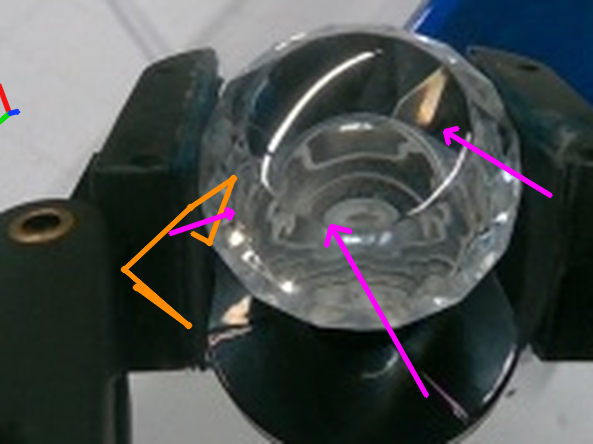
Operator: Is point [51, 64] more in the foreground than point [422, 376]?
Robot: No
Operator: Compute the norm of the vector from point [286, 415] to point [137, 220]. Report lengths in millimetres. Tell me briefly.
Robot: 32 mm or so.
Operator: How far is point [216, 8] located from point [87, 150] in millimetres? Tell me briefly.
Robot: Roughly 77 mm.
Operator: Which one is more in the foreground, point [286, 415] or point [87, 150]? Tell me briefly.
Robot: Point [286, 415].
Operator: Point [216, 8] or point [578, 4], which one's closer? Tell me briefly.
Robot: point [578, 4]
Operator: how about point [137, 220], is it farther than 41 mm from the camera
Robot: Yes
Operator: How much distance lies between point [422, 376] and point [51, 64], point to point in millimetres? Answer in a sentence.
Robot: I'd say 232 mm.
